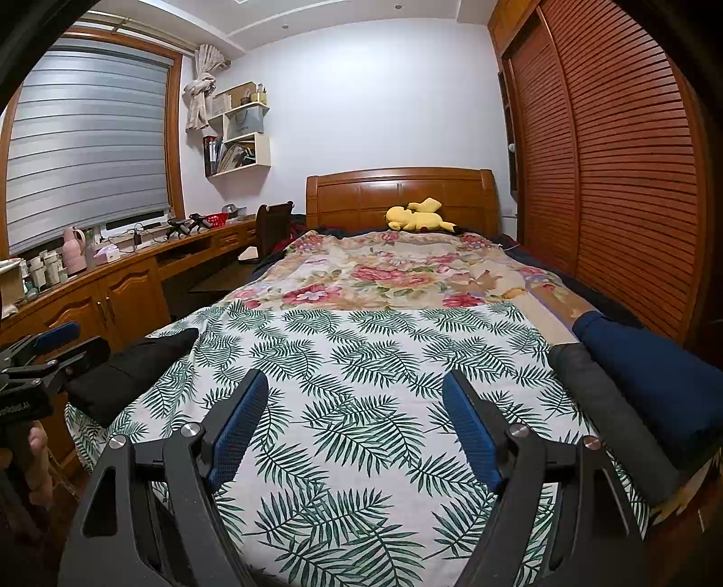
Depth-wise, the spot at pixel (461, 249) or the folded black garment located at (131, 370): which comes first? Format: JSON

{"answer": "folded black garment located at (131, 370)"}

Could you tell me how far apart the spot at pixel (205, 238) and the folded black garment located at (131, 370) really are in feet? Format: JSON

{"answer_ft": 4.2}

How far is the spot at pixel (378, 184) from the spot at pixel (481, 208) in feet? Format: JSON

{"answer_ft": 2.5}

